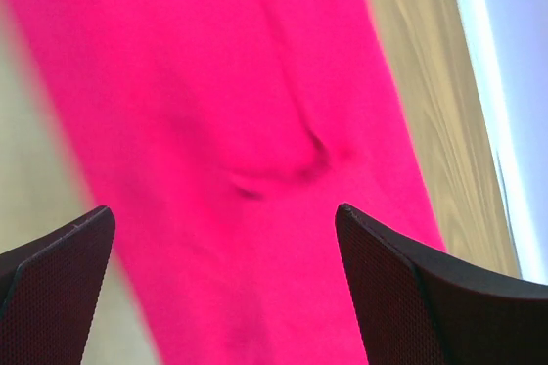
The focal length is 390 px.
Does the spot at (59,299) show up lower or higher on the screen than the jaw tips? Lower
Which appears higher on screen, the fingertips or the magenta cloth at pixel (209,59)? The magenta cloth at pixel (209,59)
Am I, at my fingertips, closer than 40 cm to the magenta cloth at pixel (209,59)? Yep
